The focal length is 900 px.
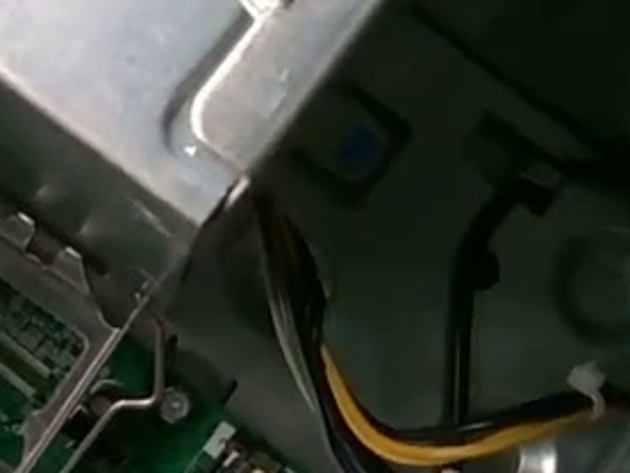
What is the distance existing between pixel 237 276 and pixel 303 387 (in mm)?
32

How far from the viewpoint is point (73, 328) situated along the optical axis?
193 mm

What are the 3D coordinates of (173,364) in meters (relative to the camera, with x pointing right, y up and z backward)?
(-0.033, -0.030, -0.209)

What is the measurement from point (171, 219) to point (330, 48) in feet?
0.060

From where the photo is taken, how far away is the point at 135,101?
2.65 inches

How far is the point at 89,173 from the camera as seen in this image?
0.079 metres

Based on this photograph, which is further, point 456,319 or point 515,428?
point 456,319

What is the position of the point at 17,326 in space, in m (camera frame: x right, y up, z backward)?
(-0.068, -0.021, -0.199)

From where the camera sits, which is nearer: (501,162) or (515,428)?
(515,428)

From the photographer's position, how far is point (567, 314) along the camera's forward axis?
0.769 ft

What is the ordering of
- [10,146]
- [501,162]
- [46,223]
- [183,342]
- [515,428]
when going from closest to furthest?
[10,146] < [515,428] < [46,223] < [183,342] < [501,162]

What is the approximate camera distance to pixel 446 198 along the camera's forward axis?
232 mm

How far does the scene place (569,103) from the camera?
0.227 meters

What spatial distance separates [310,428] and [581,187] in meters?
0.091

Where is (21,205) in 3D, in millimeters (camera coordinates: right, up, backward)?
(-64, 7, -191)

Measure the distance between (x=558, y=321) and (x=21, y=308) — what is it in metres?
0.130

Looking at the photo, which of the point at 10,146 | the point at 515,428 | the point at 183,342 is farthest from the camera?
the point at 183,342

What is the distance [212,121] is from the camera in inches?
2.68

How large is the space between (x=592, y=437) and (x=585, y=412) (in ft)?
0.213

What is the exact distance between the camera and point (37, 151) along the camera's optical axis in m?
0.090

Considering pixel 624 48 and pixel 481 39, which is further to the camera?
pixel 481 39

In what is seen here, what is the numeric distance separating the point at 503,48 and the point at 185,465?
12.3 cm

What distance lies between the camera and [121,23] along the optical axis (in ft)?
0.223
